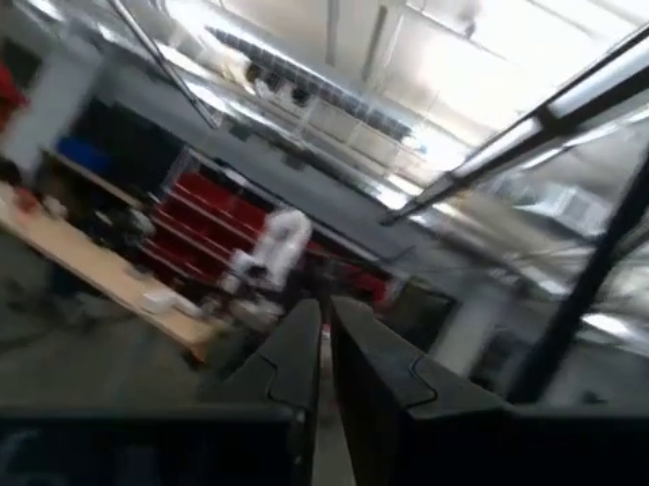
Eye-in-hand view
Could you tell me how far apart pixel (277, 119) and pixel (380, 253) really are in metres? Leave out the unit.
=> 2.05
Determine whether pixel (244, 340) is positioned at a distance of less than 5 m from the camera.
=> yep
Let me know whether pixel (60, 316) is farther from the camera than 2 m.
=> yep
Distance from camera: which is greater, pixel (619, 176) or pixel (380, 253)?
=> pixel (380, 253)
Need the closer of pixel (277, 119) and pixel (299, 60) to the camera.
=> pixel (299, 60)
